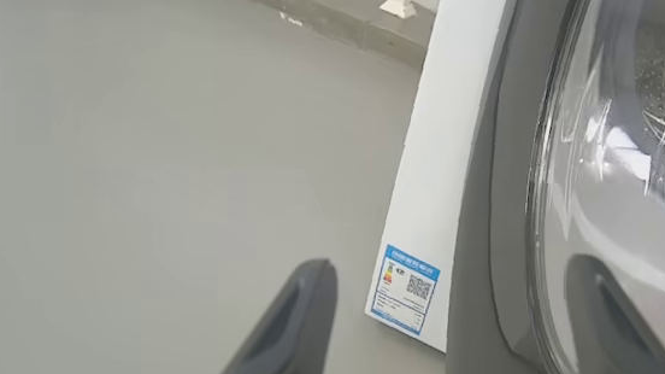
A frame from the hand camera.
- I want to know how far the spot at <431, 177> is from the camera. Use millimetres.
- Around 585 mm.
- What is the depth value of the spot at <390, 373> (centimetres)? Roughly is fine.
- I'd say 70 cm.
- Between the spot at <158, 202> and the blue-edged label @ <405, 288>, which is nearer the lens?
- The blue-edged label @ <405, 288>, by the look of it.
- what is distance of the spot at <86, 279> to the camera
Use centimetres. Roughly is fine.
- Estimated at 77 cm.
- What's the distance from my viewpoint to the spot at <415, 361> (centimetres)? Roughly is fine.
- Estimated at 72 cm.
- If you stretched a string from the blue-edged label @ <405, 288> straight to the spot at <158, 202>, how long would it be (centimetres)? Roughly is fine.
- They're about 40 cm apart.
